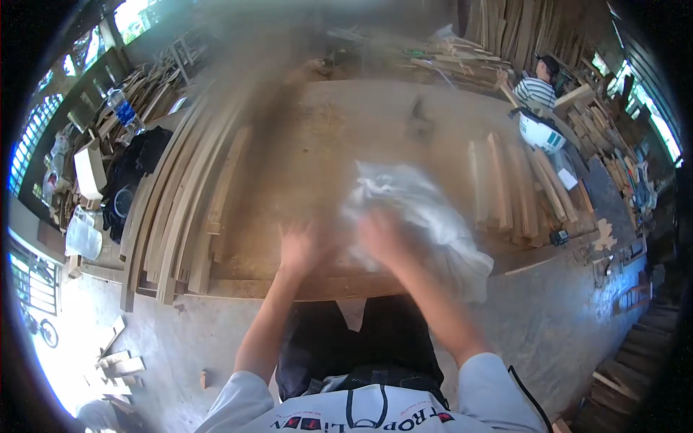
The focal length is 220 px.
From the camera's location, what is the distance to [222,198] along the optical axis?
44.8cm

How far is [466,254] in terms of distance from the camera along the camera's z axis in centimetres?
42.5

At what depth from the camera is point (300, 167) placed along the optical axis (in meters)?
0.568

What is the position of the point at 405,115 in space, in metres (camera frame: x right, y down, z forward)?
(0.177, -0.342, 0.660)

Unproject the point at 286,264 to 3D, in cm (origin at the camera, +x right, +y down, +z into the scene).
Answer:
(-12.9, 8.9, 42.4)

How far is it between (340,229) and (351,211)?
47 mm

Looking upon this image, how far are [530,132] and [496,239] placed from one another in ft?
1.580

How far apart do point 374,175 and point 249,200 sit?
0.323m

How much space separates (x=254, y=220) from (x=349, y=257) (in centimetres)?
24.5

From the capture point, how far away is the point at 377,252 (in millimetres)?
441

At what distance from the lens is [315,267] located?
45.9cm

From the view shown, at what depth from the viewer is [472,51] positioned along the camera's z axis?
1703mm

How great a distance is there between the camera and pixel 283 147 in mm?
595

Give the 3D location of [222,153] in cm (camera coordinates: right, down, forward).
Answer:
(-34.2, -17.7, 49.8)

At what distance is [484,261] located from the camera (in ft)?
1.384

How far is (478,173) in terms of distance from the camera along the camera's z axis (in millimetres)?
553
